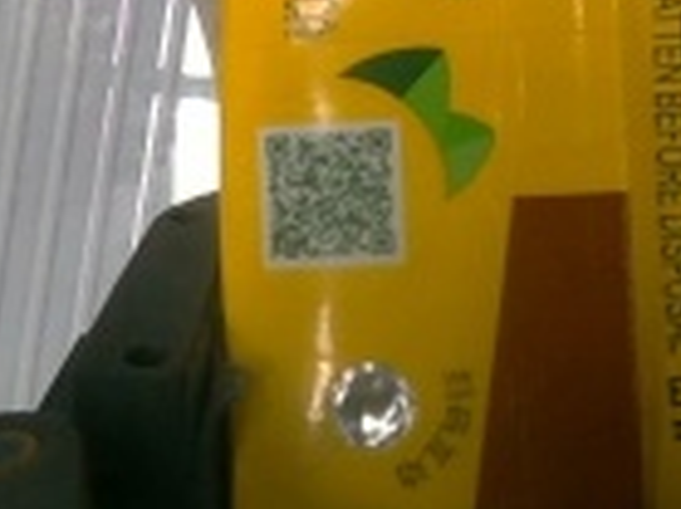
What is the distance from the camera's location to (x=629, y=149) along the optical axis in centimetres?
8.0

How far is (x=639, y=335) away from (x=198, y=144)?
0.155 m

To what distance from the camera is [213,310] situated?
8.5 cm

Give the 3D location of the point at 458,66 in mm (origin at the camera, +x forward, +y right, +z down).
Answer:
(79, 9, -14)

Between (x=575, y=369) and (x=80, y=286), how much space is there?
0.535ft

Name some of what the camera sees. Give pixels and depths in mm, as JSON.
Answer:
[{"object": "carton", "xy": [487, 110], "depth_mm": 79}]

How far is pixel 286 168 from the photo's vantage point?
0.081m

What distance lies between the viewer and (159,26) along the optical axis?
0.223 m

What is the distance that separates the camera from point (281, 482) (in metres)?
0.083

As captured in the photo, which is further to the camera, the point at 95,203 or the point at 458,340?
the point at 95,203

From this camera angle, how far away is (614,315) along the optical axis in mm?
81

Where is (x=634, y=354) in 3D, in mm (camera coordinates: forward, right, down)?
(82, 23, 8)

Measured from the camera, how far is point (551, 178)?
0.263ft

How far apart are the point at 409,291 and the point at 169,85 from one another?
6.03 inches

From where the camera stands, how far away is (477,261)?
3.18 inches

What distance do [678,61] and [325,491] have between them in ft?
0.141

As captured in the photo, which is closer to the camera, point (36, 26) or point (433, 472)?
point (433, 472)

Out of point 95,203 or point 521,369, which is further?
point 95,203
